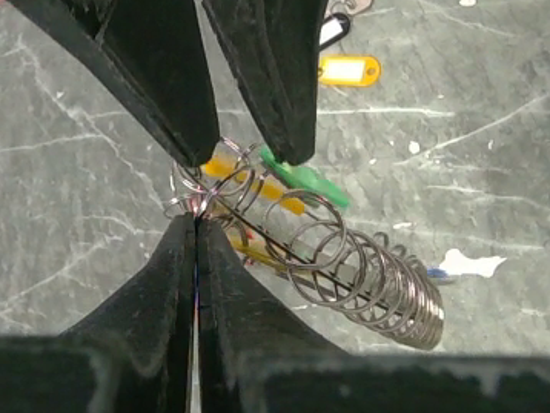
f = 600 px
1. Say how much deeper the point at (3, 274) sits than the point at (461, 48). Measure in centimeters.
15.6 cm
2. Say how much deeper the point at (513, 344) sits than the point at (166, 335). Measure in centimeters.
28.2 cm
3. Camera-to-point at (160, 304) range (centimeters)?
9.2 cm
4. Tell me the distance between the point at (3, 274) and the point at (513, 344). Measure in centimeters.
44.6 cm
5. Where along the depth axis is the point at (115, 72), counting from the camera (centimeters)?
11.6 cm
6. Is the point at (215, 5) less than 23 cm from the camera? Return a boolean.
True
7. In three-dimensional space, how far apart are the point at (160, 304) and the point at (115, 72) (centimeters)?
5.0 cm
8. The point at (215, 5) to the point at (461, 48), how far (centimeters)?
34.6 cm
